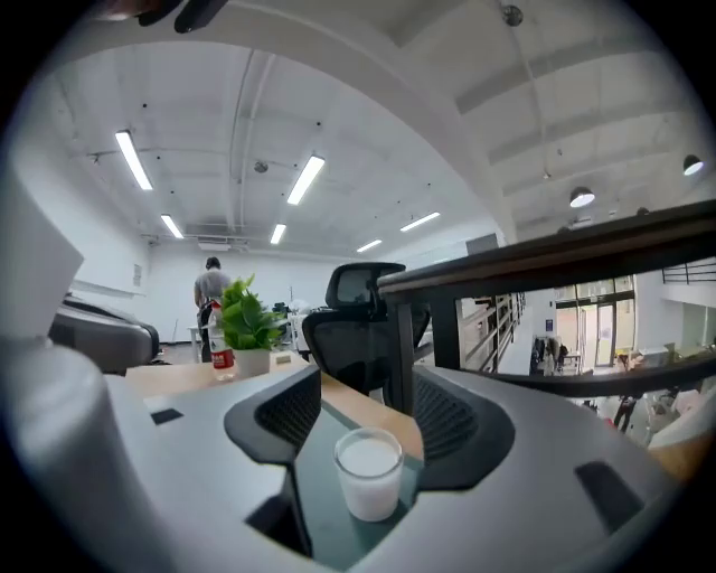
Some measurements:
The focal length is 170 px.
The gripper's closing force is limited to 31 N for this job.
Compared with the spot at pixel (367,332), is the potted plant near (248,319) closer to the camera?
Yes.

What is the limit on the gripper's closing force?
31 N

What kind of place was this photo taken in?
It was taken indoors in a large, white-walled workspace with long ceiling lights.

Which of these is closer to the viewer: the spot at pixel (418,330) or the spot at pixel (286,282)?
spot at pixel (418,330)

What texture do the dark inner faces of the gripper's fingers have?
A ribbed, grid-like texture

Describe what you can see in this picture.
A gripper with two dark fingers is in the foreground, with a clear glass holding something white between them. Behind it are a green potted plant, a bottle with a red label and a black mesh office chair. Further back, a person stands in a large white room, and a lower area with glass doors is visible on the right.

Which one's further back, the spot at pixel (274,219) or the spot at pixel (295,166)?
spot at pixel (274,219)

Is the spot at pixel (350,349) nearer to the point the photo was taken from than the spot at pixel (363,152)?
Yes.

